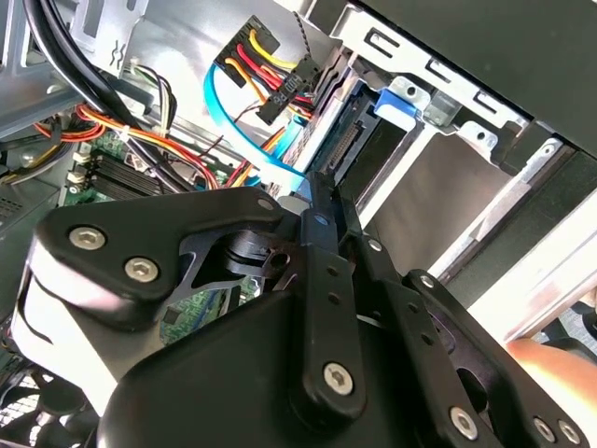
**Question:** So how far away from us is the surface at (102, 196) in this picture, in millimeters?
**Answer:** I'd estimate 333 millimeters.

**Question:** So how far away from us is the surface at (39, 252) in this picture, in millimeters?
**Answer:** I'd estimate 66 millimeters.

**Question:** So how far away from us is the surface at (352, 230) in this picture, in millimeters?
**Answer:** I'd estimate 129 millimeters.

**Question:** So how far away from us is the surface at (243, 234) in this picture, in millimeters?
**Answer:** I'd estimate 107 millimeters.

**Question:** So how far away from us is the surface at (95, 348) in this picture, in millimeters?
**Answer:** I'd estimate 65 millimeters.

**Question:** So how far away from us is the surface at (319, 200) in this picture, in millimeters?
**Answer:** I'd estimate 137 millimeters.

